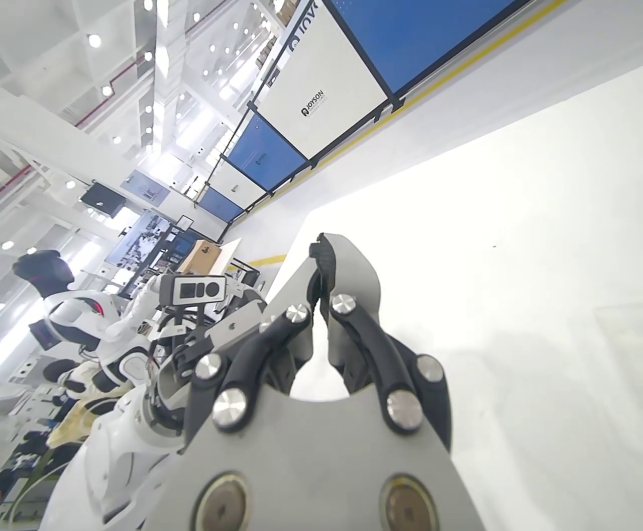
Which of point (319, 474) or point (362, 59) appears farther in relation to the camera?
point (362, 59)

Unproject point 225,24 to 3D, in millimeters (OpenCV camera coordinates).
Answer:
(-2134, -4225, 4222)

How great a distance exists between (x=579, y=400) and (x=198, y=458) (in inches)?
10.15

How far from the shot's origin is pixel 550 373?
0.190m

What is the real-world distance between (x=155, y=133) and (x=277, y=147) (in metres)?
3.402

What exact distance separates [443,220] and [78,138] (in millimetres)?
5072

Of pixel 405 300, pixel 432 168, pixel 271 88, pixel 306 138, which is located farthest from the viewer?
pixel 306 138

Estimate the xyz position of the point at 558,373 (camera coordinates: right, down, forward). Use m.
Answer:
(0.183, 0.104, 0.186)

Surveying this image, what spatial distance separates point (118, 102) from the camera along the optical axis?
3.798 m

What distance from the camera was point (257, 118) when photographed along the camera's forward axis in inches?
117.28

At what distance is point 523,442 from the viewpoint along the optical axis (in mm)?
181

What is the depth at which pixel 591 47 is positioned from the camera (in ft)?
3.788

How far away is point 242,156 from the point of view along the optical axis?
3.602 meters

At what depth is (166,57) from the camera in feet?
12.198

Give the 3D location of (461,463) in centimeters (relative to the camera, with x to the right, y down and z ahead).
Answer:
(11.0, 19.2, 20.0)

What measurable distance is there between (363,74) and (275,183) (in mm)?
2255

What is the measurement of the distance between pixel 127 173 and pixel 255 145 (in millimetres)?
2317

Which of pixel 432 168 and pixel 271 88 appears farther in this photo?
pixel 271 88

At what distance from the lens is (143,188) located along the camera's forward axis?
13.194 feet

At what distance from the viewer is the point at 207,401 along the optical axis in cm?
6.5

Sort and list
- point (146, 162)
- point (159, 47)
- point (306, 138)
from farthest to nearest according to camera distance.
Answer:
point (146, 162) → point (159, 47) → point (306, 138)

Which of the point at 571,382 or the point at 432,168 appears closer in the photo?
the point at 571,382

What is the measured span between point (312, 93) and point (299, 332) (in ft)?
9.841
